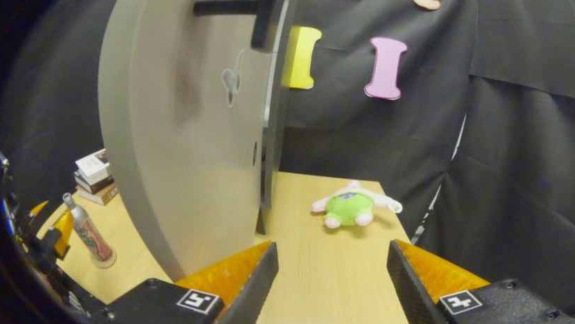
The depth of point (394, 224) is 61.7 centimetres.
The z-distance from the camera to point (439, 124) is 84.0 centimetres.
The depth at point (294, 213) is 66.6 centimetres.
The actual distance between point (294, 213) and point (394, 224) is close to 31.4 centimetres.
The camera's distance to point (486, 101) comes out to 64.5 centimetres.
The depth at point (323, 16) is 73.9 centimetres.
From the lens, point (335, 168) is about 98.6 centimetres away.
